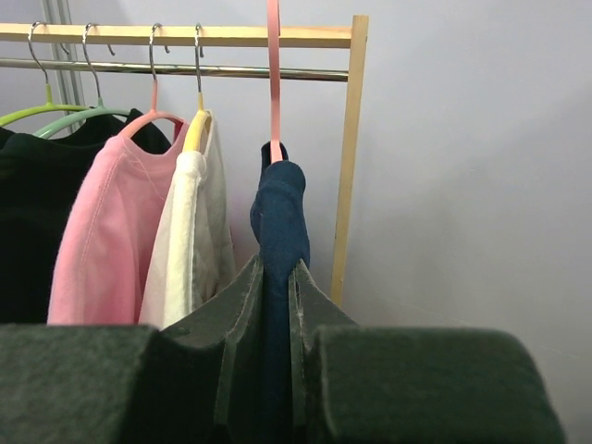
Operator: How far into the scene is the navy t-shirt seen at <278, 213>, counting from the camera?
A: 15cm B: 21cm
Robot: A
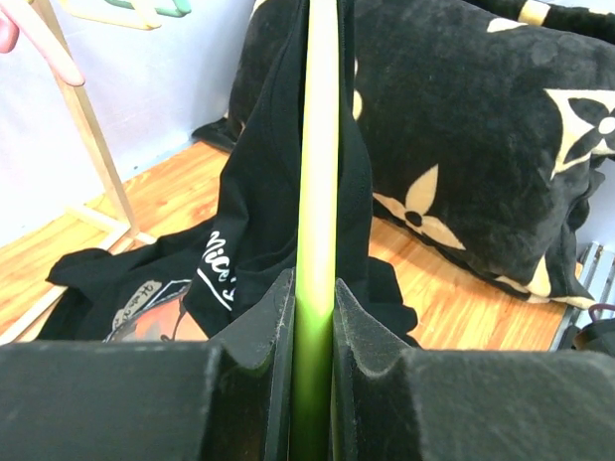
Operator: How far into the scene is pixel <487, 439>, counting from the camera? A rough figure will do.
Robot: 3cm
